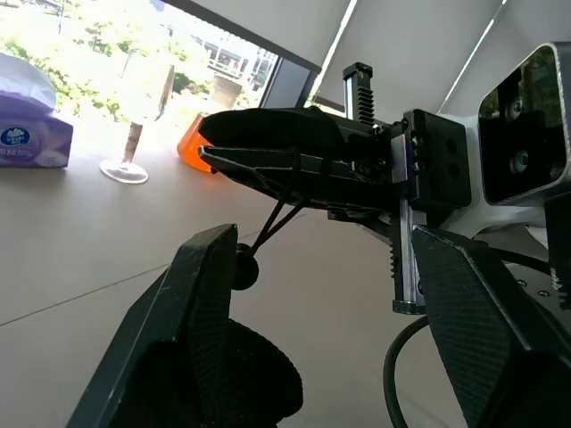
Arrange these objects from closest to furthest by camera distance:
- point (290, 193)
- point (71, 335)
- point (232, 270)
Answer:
1. point (232, 270)
2. point (290, 193)
3. point (71, 335)

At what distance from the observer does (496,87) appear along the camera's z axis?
123 mm

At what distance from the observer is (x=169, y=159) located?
0.63 metres

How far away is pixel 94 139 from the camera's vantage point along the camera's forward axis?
22.44 inches

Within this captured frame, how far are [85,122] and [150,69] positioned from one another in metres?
0.23

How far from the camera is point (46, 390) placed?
0.22m

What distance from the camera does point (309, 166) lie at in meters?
0.14

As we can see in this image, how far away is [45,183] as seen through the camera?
41.4 centimetres

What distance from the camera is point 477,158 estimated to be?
144mm

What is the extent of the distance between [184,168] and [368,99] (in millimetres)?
484

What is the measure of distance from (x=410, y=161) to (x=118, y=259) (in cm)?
31.3

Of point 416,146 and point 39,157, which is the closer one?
point 416,146

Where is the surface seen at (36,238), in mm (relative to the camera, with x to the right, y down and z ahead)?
(-238, 22, 332)

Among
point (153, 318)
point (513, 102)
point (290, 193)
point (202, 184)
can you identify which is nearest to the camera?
point (153, 318)

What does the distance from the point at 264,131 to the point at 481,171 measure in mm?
85

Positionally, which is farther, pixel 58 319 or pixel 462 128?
pixel 58 319

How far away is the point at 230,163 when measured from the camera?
0.14 metres

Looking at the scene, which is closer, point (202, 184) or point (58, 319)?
point (58, 319)

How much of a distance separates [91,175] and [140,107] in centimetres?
11.4

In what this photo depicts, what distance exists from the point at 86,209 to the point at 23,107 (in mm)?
131

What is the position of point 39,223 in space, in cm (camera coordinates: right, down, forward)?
(-24.9, 0.8, 35.2)

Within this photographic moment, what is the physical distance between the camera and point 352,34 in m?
1.26

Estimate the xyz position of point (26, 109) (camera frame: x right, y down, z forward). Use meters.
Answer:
(-0.292, -0.120, 0.391)
